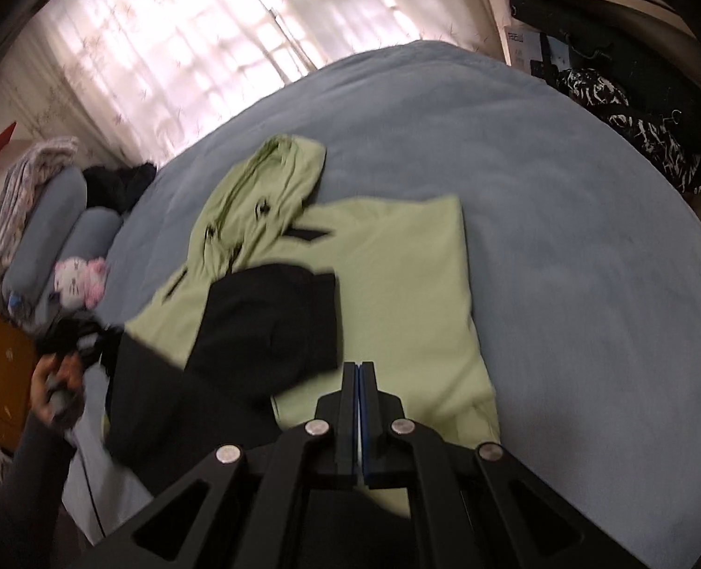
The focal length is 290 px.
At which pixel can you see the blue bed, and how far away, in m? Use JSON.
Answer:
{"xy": [564, 217], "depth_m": 0.220}

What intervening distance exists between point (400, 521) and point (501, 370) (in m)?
0.13

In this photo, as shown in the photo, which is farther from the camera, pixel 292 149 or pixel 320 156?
pixel 292 149

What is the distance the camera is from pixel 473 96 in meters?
0.41

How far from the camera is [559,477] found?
11.4cm

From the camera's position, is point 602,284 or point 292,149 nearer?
point 602,284

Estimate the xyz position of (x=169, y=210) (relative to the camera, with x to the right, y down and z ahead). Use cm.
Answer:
(-51.0, -21.3, 66.7)

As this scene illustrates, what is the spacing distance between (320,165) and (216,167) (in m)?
0.41

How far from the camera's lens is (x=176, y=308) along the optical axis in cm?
36.9

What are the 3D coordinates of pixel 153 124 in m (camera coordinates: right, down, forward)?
(-0.959, -0.786, 0.976)

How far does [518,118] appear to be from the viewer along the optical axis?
32.7cm

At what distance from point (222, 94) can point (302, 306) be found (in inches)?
48.54

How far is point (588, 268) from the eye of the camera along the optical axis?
18.4 centimetres

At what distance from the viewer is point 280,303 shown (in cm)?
28.6

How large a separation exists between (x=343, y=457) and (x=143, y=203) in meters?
1.20

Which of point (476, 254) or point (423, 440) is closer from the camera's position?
point (423, 440)

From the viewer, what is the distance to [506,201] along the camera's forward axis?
260 millimetres

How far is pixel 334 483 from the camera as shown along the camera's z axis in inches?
2.38
